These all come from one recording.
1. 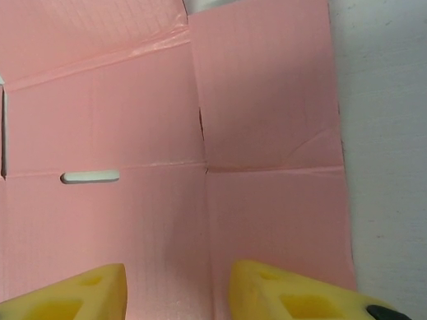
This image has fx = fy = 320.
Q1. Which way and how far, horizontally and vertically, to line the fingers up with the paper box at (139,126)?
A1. Left by 1.2cm and up by 3.4cm.

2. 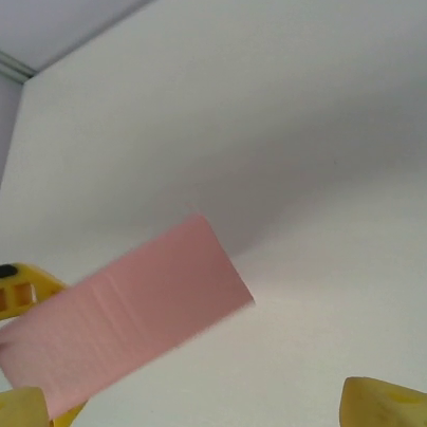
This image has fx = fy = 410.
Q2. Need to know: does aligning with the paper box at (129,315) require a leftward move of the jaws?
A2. Yes.

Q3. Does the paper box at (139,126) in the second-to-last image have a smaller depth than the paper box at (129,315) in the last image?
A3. Yes.

